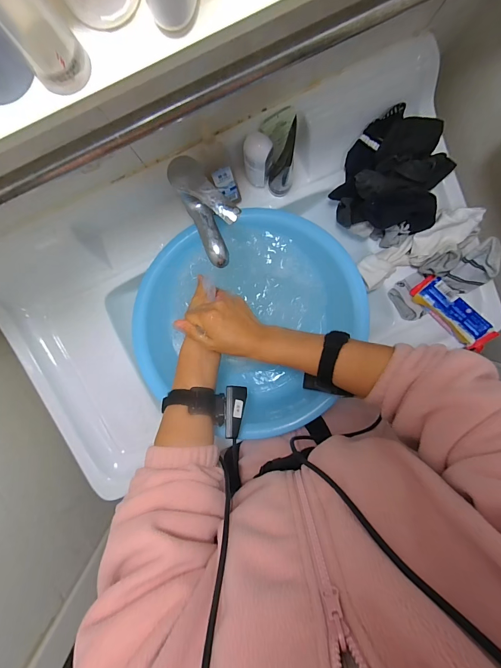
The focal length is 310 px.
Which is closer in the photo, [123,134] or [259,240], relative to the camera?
[123,134]

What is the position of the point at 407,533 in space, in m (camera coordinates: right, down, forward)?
(0.111, 0.140, 0.221)

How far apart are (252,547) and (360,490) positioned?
97mm

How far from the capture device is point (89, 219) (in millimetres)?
498

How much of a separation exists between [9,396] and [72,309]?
0.218m

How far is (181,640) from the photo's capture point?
0.707 ft

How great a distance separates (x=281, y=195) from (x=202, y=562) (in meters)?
0.521

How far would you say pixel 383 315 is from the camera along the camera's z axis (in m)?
0.600

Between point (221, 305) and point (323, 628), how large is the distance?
32.4cm

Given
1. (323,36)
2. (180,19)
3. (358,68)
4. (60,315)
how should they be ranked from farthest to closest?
(60,315) > (358,68) > (323,36) > (180,19)

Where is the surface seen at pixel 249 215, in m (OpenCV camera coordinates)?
(-0.002, -0.204, 0.529)

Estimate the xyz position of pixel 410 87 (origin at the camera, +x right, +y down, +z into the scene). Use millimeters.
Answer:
(242, -374, 464)

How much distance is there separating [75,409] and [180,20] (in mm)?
587

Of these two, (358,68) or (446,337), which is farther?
(446,337)

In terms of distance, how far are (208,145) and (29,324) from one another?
1.392ft

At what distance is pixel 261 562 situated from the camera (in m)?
0.228

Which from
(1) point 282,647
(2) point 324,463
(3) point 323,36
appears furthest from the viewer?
(2) point 324,463

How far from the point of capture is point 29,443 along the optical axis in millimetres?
597

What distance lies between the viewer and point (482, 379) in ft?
0.914

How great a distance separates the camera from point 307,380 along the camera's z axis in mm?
431

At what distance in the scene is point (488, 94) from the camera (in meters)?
0.491

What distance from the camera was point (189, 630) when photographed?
222mm

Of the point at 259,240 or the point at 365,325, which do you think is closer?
the point at 365,325
